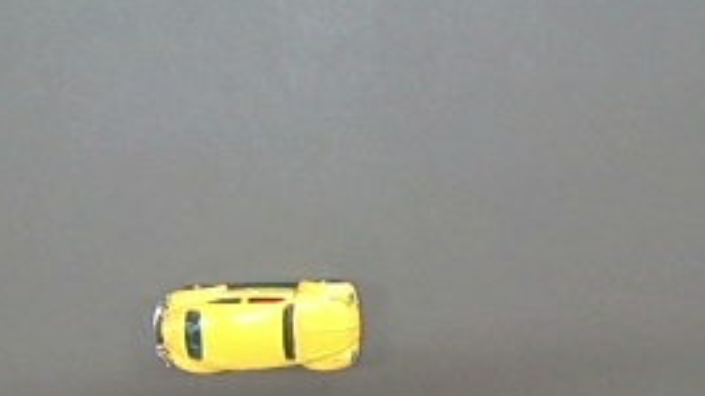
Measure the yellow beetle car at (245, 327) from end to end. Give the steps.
Actual size ≈ 10.9 cm
Edge pixels: (154, 329), (360, 325)
Size in pixels = √((360 − 154)² + (329 − 325)²) = 206 px
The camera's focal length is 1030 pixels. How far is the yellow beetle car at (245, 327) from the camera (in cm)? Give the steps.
Depth = focal length × actual size ÷ size in pixels = 1030 × 10.9 ÷ 206 = 54.5 cm
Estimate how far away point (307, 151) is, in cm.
54.8
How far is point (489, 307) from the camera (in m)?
0.556
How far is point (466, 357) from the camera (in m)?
0.559
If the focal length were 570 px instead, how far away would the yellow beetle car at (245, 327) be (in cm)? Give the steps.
Depth = focal length × actual size ÷ size in pixels = 570 × 10.9 ÷ 206 = 30.2 cm
